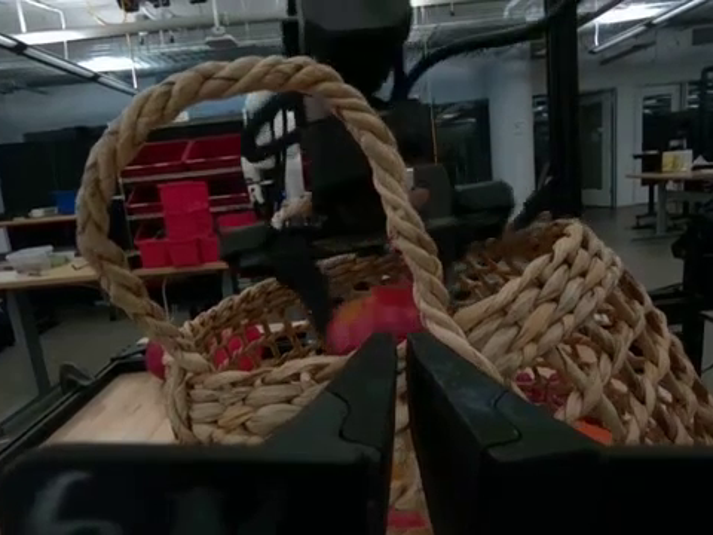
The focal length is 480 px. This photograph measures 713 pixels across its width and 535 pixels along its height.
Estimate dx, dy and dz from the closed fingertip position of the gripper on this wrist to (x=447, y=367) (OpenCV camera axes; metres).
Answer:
(0.004, -0.003, -0.027)

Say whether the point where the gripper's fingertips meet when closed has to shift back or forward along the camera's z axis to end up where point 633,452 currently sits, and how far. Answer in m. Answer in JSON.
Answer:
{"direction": "back", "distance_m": 0.074}

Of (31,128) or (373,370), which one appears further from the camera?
(31,128)

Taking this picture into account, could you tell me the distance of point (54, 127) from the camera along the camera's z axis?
4.91 metres

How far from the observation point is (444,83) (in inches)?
190.92

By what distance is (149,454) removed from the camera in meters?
0.03

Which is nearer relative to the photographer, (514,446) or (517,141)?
(514,446)

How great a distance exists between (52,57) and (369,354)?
5.52m

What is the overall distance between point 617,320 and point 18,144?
19.589 feet

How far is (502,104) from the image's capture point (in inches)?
193.77

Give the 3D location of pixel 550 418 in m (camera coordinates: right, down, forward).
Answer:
(0.027, 0.021, 0.065)

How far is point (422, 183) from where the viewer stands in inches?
10.46

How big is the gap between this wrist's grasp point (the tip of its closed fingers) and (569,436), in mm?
51

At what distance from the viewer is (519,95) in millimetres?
4878

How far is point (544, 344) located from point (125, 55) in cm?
540.7

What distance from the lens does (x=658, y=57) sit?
487.9cm

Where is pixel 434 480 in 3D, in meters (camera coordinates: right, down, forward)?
(0.014, 0.037, 0.083)

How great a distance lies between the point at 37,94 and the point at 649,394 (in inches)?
238.13

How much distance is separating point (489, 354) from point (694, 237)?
709mm

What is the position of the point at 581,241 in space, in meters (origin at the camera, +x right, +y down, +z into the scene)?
(0.080, -0.009, 0.170)

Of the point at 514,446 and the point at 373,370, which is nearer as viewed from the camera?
the point at 514,446

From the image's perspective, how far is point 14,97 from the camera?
4.89 meters

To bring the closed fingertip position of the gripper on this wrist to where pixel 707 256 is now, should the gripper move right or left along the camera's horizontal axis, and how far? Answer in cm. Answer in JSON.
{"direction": "right", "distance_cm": 48.8}

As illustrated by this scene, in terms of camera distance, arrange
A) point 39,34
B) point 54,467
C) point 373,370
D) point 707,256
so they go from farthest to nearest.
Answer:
point 39,34 > point 707,256 > point 373,370 > point 54,467

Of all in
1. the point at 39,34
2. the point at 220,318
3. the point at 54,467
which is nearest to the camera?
the point at 54,467

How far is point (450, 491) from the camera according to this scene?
75 millimetres

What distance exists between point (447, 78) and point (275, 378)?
5160 mm
